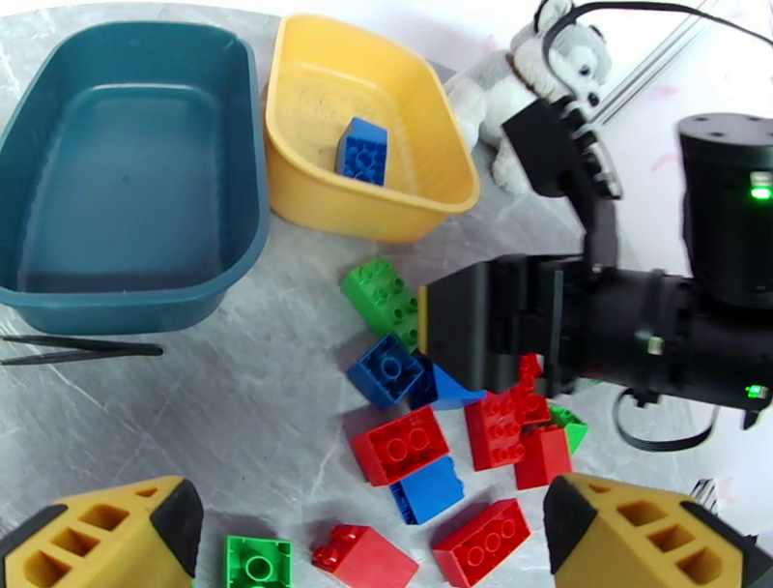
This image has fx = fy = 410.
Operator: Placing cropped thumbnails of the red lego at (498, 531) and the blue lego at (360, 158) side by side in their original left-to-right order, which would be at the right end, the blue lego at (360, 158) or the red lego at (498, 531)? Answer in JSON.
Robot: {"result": "the red lego"}
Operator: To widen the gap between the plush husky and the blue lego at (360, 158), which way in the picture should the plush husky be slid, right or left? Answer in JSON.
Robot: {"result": "right"}
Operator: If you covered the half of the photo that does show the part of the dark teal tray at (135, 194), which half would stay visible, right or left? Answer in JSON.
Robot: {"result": "right"}
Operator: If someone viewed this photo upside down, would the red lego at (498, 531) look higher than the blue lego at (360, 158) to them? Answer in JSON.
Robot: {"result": "yes"}
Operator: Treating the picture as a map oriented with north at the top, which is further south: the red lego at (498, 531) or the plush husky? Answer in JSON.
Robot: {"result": "the red lego"}
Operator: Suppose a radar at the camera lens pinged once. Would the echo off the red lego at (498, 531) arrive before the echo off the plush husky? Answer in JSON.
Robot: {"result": "yes"}
